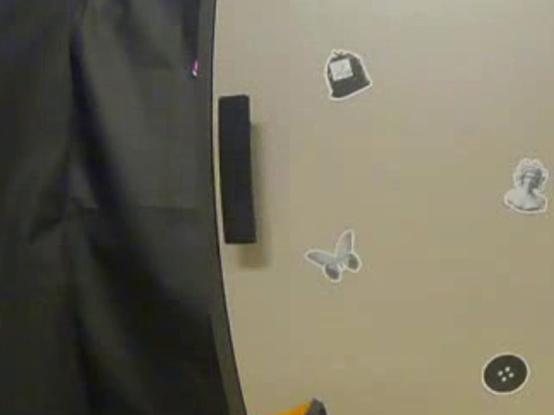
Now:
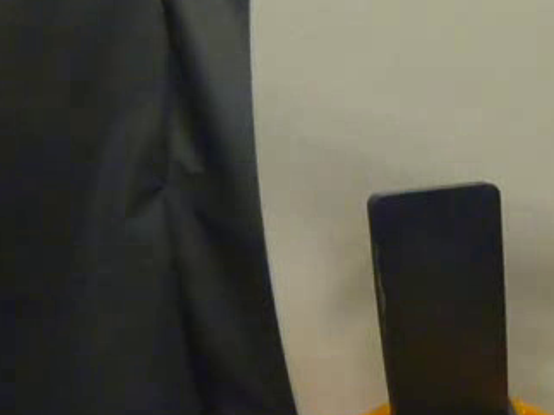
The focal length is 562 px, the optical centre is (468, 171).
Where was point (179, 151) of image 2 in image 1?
[76, 185]
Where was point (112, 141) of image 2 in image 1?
[23, 171]
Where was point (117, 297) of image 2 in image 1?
[20, 306]
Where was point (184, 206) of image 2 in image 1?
[78, 232]
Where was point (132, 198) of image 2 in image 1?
[36, 221]
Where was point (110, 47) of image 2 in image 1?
[26, 92]
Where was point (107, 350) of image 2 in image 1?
[10, 352]
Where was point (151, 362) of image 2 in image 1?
[47, 368]
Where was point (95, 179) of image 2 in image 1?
[7, 201]
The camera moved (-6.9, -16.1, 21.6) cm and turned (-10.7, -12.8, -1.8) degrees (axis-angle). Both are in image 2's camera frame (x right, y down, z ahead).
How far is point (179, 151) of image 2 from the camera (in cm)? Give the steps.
In image 1: (76, 185)
Lens distortion: too large to triangulate
Depth ≈ 104.0 cm
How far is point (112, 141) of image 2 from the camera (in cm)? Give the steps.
In image 1: (23, 171)
Lens distortion: too large to triangulate
Depth ≈ 94.2 cm
